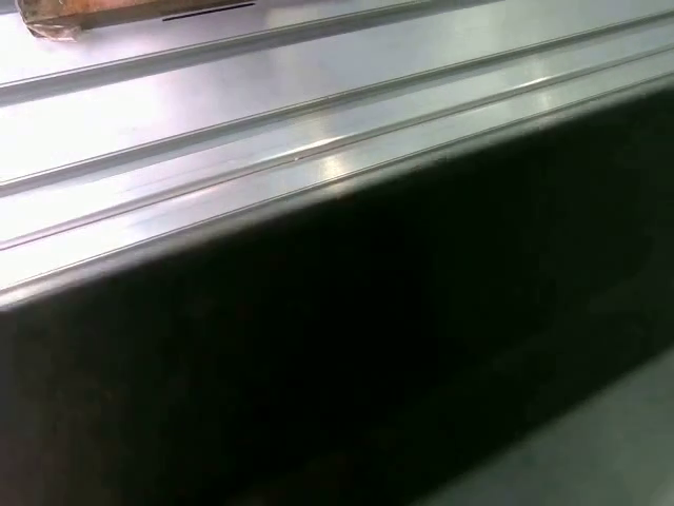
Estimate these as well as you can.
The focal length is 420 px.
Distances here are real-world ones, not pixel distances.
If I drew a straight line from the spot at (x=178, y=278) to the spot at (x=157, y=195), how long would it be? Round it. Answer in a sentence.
In the real scene, the spot at (x=178, y=278) and the spot at (x=157, y=195) are separated by 0.04 m, point to point.
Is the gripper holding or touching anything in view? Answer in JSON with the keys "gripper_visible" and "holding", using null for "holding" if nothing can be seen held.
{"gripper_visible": false, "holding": null}
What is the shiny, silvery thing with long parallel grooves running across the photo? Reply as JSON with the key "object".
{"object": "grooved metal surface"}
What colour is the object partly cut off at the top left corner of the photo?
It is reddish brown.
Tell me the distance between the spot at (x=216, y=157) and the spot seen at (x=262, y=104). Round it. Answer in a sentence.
The straight-line distance between the spot at (x=216, y=157) and the spot seen at (x=262, y=104) is 0.03 m.
